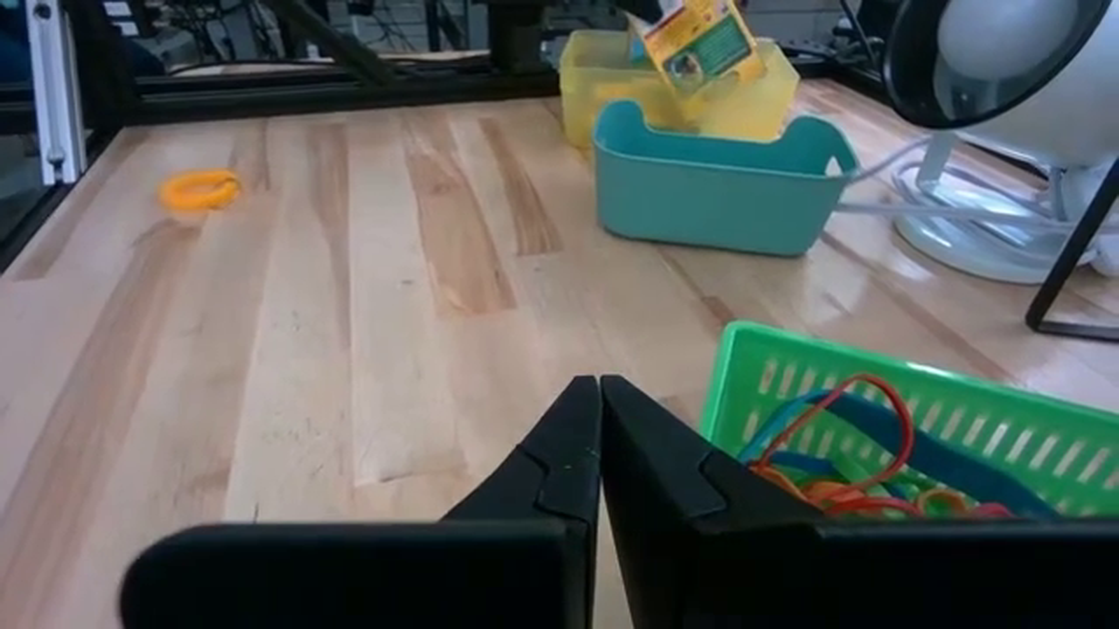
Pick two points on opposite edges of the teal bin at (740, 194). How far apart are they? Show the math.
True size ≈ 13.8 cm
Edge pixels: (596, 167), (842, 190)
Size in the image = √((842 - 596)² + (190 - 167)²) = 247 px
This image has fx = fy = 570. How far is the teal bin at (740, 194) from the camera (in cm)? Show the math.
Distance from the camera = focal length · true size / size in the image = 570 · 13.8 / 247 = 31.8 cm
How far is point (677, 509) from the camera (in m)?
0.063
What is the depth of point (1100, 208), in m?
0.269
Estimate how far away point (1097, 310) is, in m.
0.320
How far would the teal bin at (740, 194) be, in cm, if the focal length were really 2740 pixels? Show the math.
Distance from the camera = focal length · true size / size in the image = 2740 · 13.8 / 247 = 153.1 cm
